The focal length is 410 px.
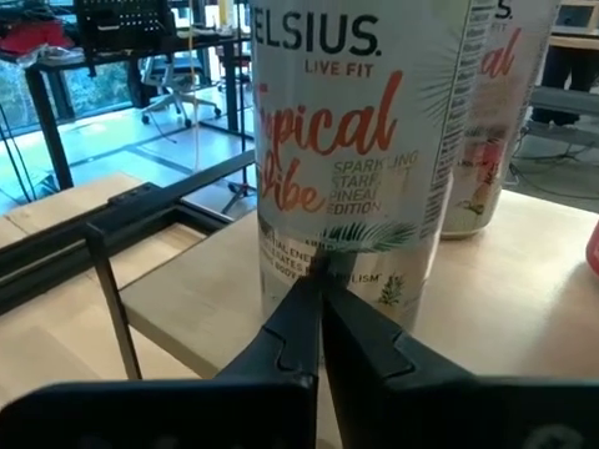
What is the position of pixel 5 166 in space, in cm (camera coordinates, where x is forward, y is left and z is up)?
(268.8, 201.5, 39.7)

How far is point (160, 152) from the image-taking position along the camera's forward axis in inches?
114.00

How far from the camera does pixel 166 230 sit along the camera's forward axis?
18.39 inches

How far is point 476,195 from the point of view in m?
0.183

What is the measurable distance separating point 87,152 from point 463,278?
3194 millimetres

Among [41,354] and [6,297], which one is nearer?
[41,354]

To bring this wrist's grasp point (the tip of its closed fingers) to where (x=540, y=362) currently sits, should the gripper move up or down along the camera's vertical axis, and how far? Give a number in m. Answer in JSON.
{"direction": "down", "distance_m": 0.027}

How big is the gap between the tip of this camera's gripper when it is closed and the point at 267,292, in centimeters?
2.8

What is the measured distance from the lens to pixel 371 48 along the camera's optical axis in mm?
79

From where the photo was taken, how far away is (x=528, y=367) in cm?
13.1

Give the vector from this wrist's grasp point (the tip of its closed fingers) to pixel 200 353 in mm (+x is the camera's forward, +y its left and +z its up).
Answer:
(24, 41, -25)

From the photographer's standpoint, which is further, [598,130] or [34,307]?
[598,130]

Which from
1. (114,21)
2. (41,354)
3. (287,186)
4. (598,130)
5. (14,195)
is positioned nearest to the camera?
(287,186)

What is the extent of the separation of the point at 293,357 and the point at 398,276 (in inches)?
2.22

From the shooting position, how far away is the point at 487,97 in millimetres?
159

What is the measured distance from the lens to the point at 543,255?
0.607 ft

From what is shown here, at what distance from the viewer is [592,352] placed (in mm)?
137

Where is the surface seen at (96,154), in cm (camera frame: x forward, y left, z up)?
(285.8, 146.3, 50.8)

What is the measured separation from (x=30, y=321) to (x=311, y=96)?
36.1 centimetres

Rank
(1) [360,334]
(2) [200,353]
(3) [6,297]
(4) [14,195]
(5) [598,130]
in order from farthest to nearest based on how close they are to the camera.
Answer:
(5) [598,130] > (4) [14,195] > (3) [6,297] > (2) [200,353] > (1) [360,334]

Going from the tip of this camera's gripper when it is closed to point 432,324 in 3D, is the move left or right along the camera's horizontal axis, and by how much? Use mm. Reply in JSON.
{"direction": "right", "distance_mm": 40}

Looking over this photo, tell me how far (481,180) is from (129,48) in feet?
6.985

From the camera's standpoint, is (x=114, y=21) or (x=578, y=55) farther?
(x=578, y=55)

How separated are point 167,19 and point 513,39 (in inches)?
88.93

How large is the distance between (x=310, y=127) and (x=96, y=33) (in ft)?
6.850

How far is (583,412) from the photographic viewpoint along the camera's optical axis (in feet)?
0.120

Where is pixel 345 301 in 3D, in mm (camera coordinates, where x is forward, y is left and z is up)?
(89, -10, -17)
